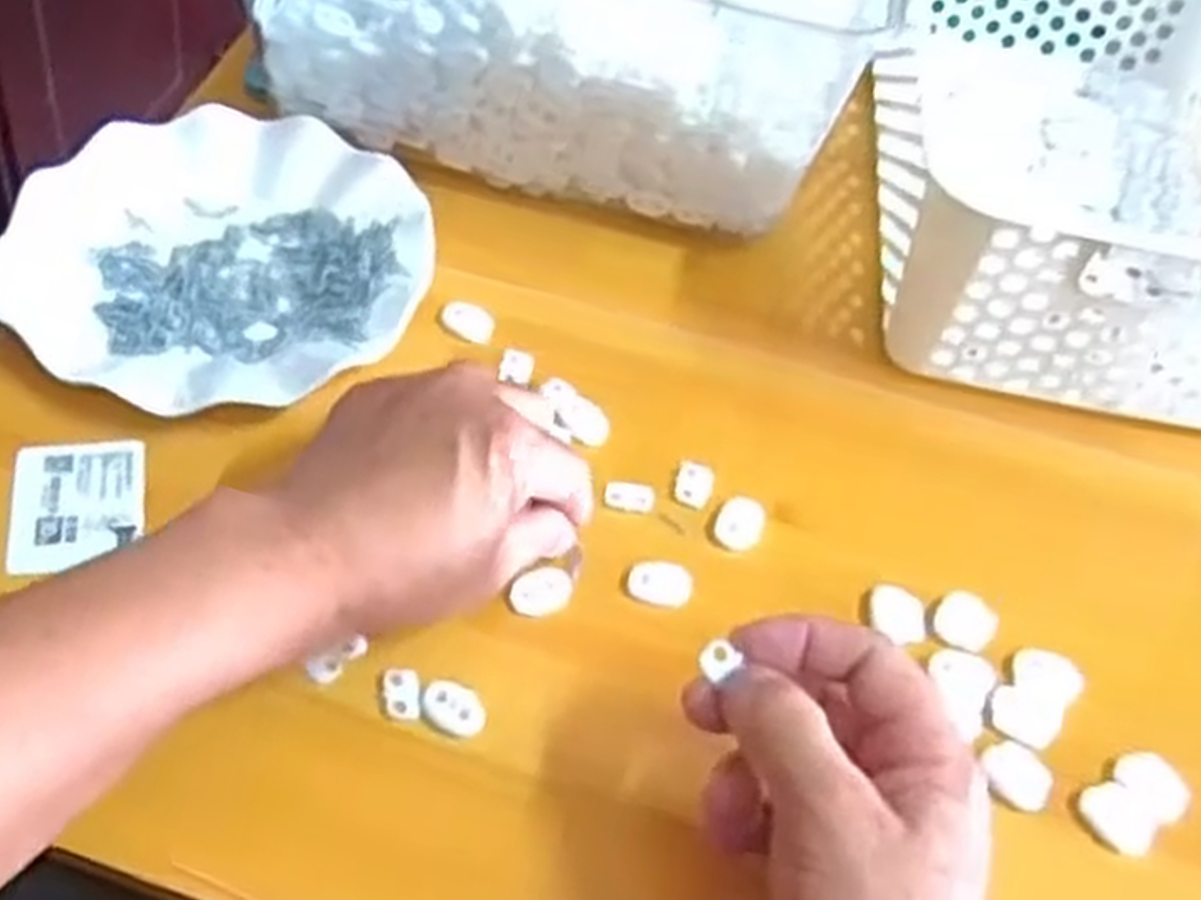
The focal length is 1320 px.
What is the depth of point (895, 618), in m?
0.499
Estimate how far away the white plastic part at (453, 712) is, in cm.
45.9
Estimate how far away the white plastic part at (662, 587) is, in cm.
50.2
